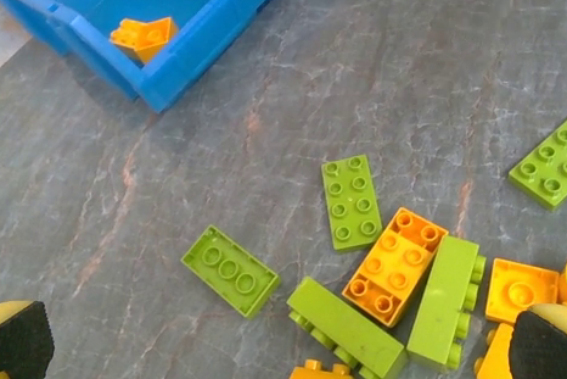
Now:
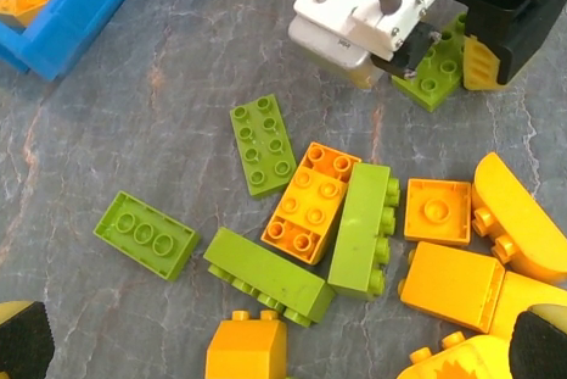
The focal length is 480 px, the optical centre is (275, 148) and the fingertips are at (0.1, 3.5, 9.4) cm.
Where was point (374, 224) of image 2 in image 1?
[458, 299]
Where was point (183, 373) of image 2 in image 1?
out of view
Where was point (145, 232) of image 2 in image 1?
[229, 268]
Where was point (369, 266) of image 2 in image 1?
[450, 339]
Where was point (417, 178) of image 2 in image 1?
[504, 259]
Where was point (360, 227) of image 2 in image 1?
[444, 299]
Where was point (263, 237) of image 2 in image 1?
[344, 292]
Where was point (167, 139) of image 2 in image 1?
[257, 182]
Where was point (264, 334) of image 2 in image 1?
out of view
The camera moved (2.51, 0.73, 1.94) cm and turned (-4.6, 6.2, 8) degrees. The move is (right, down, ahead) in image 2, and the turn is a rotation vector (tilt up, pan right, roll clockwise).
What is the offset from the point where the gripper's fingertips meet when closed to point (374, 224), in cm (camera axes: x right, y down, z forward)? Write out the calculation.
In image 1: (458, 299)
Lens distortion: small
With the camera's turn undone = (458, 299) rotated by (4.6, -6.2, -8) degrees = (413, 231)
Disparity in x = 413 - 374 = 39 px
Pixels from centre = 413 - 275 = 138 px
Depth = (focal length * move right - pixels from centre * move ahead) / disparity = (480 * 2.51 - 138 * 1.94) / 39 = (1204.8 - 267.72) / 39 = 937.08 / 39 = 24.0 cm
Right of the camera = (x - centre x) * depth / focal length = (374 - 275) * 24.0 / 480 = 5.0 cm
Down from the camera = (y - centre y) * depth / focal length = (224 - 148) * 24.0 / 480 = 3.8 cm
From the fingertips = (right, down, depth) - fingertips = (5.0, 3.8, 24.0) - (0.1, 3.5, 9.4) = (4.9, 0.3, 14.6) cm
Between the fingers? no
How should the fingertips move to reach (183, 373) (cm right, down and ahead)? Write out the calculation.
In image 1: out of view, so can't triangulate
Depth by eye: about 25.9 cm
Right of the camera = (x - centre x) * depth / focal length = (183 - 275) * 25.9 / 480 = -5.0 cm
Down from the camera = (y - centre y) * depth / focal length = (373 - 148) * 25.9 / 480 = 12.1 cm
From the fingertips = (right, down, depth) - fingertips = (-5.0, 12.1, 25.9) - (0.1, 3.5, 9.4) = (-5.1, 8.6, 16.5) cm
Between the fingers? no
